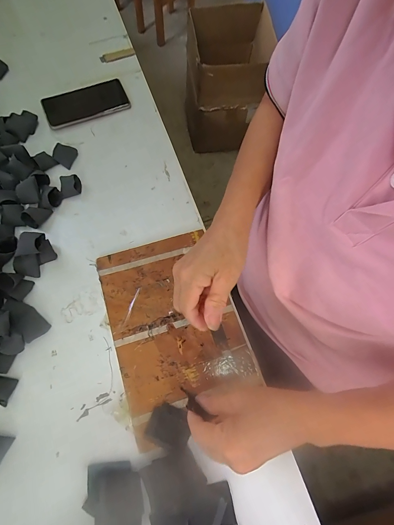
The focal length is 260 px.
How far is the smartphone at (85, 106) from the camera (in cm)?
50.1
